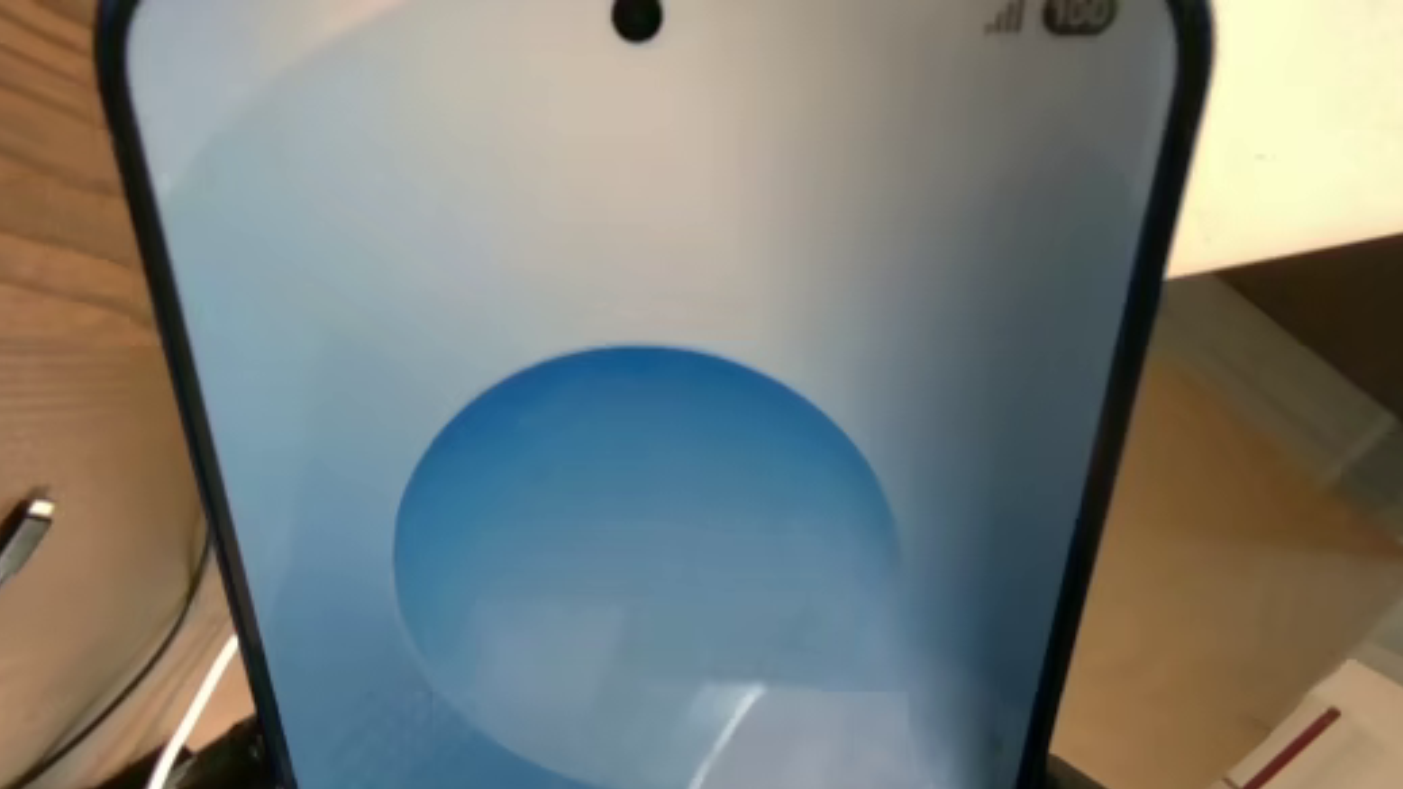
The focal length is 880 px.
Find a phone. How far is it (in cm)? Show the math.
Position in the image: (658, 282)
Endpoints: (201, 486), (1109, 486)
Apparent size = 1109 - 201 = 908 px
True size ≈ 7.6 cm
Depth = focal length × true size / apparent size = 880 × 7.6 / 908 = 7.4 cm
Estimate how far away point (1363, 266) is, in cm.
68.2
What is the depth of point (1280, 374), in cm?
86.1
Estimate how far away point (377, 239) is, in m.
0.07
